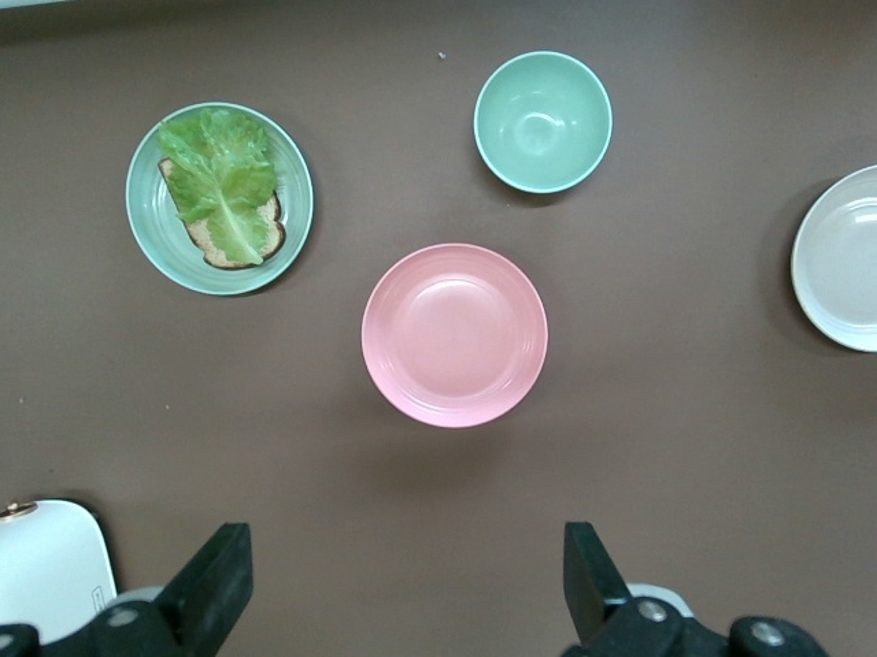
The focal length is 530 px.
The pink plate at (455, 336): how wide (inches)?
Close to 7.8 inches.
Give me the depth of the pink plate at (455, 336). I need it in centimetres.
Roughly 58.2 centimetres.
